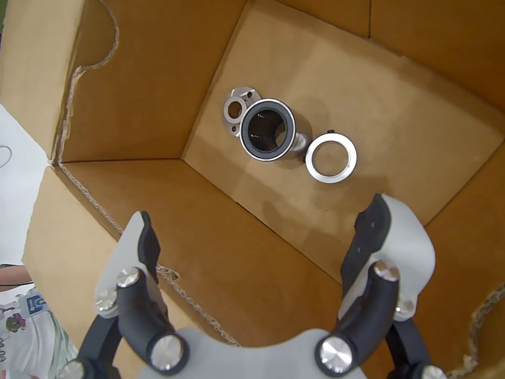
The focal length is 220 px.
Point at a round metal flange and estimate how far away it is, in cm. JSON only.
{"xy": [331, 136], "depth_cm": 22.1}
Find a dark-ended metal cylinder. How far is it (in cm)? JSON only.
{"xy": [273, 131], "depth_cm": 23.0}
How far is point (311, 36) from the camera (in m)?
0.22
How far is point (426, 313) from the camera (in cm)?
13.0
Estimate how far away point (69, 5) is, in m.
0.14
